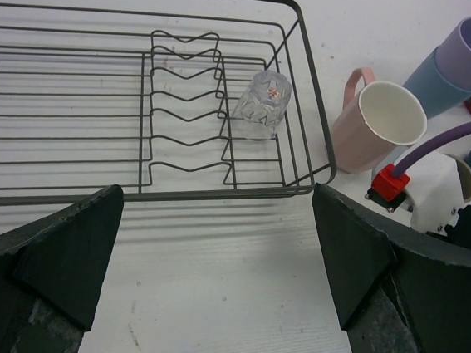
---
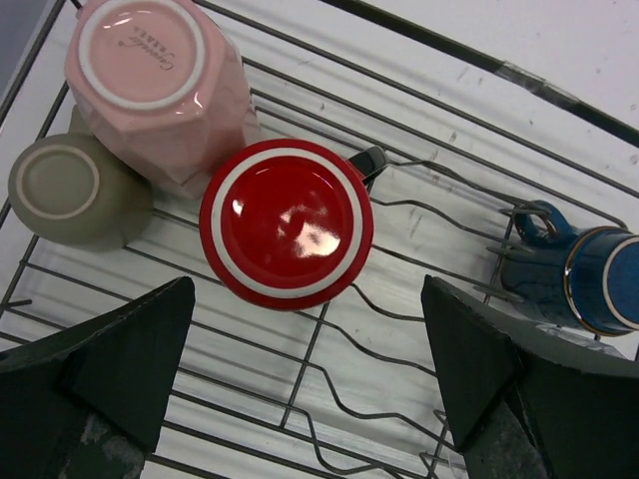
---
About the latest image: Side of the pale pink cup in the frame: left.
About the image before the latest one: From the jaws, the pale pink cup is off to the right as seen in the photo.
